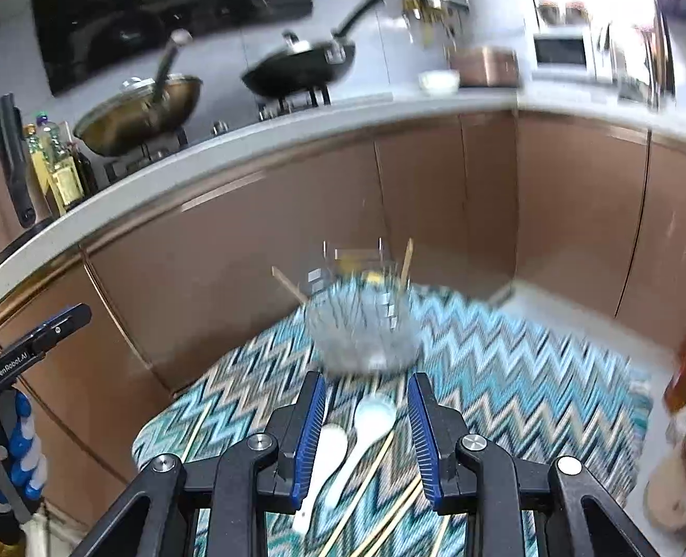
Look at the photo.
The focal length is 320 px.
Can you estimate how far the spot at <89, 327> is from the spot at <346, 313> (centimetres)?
42.9 centimetres
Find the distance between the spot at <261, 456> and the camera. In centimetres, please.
6.9 centimetres
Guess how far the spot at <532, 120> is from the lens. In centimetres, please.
79.8 centimetres
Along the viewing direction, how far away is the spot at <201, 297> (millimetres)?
520 millimetres
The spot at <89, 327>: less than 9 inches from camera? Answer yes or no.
no
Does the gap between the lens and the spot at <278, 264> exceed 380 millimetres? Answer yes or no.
yes
